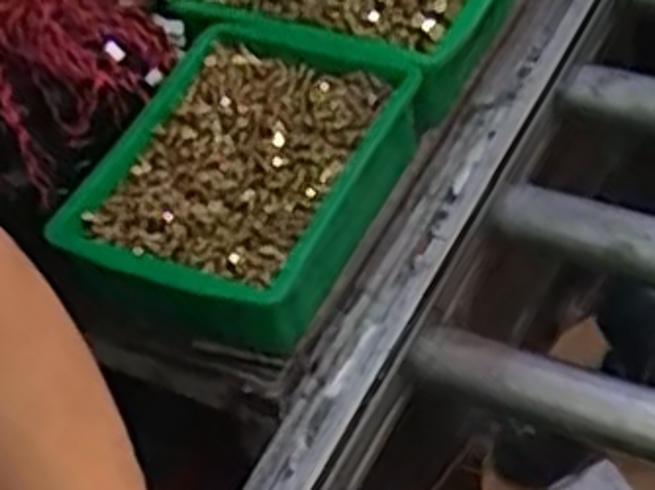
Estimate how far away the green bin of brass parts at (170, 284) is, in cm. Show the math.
Opposite edges: (328, 34), (153, 320)
True size ≈ 24.2 cm
Size in the image = √((328 − 153)² + (320 − 34)²) = 335 px
Focal length ≈ 1190 px
Distance from the camera = focal length × true size / size in the image = 1190 × 24.2 / 335 = 86.0 cm
